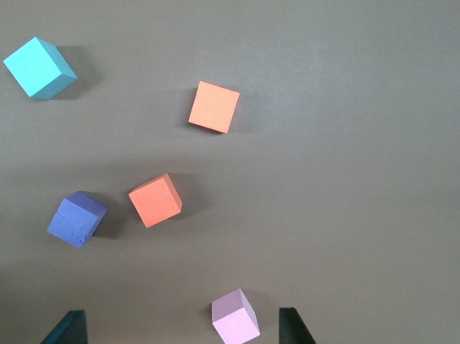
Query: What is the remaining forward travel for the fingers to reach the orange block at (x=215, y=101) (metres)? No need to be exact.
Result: Approx. 0.32 metres.
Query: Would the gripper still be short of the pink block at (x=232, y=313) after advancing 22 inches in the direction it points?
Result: no
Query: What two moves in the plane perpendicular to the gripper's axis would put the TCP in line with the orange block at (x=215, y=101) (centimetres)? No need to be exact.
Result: Shift 3 centimetres right and 15 centimetres up.
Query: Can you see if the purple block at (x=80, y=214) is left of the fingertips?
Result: yes
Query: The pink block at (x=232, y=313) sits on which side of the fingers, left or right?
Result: My answer: right.
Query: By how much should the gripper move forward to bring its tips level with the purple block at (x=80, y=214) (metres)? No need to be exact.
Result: 0.34 metres more.
